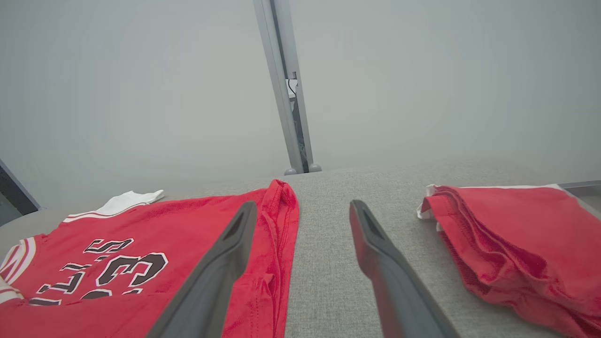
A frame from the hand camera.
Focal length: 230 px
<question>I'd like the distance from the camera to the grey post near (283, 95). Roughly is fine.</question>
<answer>613 millimetres</answer>
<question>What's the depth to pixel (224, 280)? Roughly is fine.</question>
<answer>70 millimetres</answer>
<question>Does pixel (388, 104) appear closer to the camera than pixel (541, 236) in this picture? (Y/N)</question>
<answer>N</answer>
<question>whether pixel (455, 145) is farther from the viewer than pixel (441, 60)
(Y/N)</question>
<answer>Y</answer>
